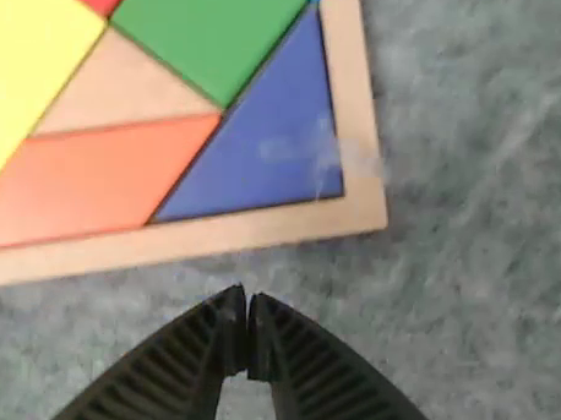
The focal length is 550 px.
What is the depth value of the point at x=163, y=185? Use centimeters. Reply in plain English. Looks like 14.9 cm.
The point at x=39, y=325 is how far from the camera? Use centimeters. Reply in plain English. Roughly 15.5 cm.
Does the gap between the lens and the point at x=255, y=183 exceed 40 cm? No
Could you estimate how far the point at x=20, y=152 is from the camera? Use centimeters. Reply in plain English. 14.5 cm.
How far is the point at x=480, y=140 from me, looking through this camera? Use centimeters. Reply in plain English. Estimated at 15.4 cm.
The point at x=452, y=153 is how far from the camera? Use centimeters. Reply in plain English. About 15.4 cm.
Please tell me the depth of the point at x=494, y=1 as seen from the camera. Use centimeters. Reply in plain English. About 15.0 cm from the camera.
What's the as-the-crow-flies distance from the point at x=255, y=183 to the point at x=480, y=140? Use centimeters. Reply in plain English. Close to 6.3 cm.
